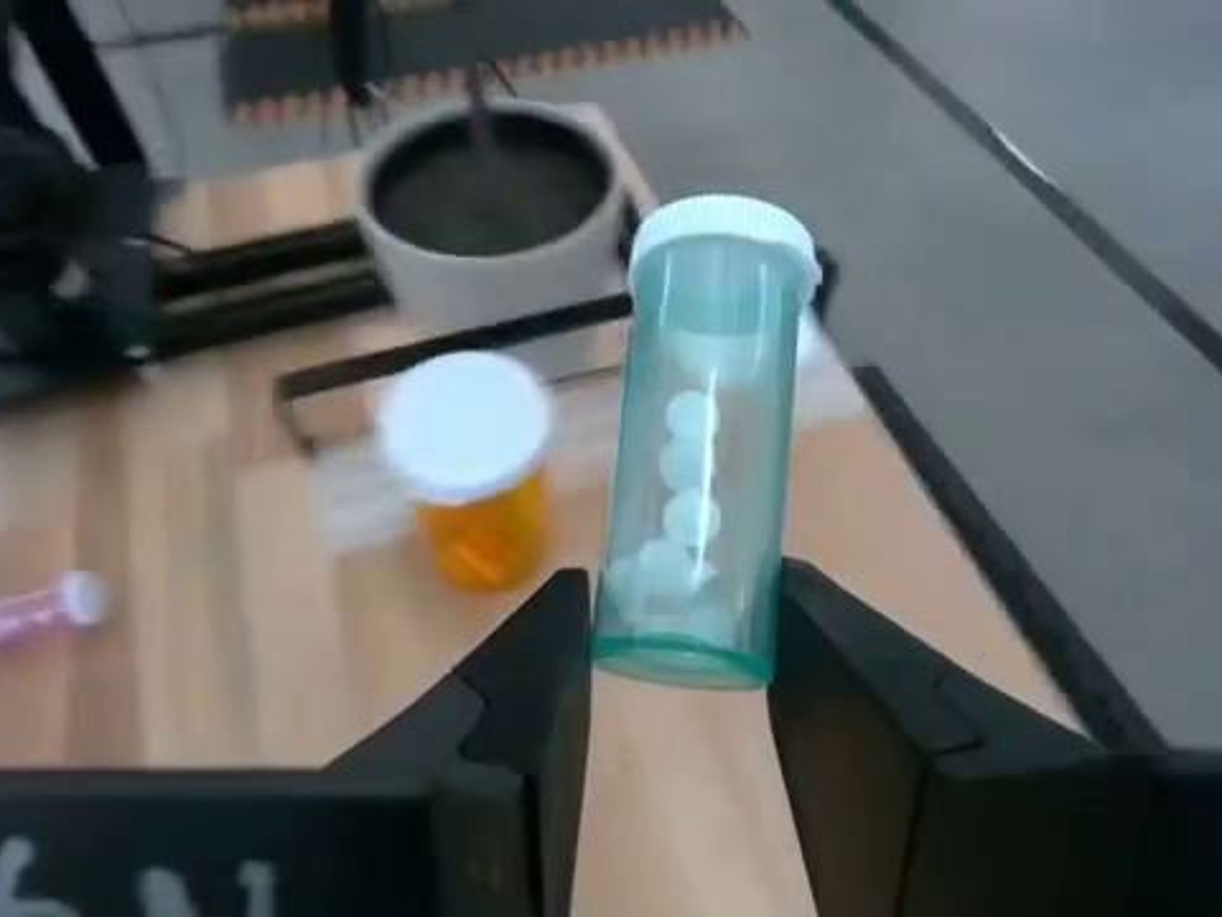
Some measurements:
To fit around the teal bottle, the fingers should spread 2.3 cm.
The maximum extent of the teal bottle is roughly 6.7 cm.
Looking through the camera, the teal bottle is about 10.7 cm away.
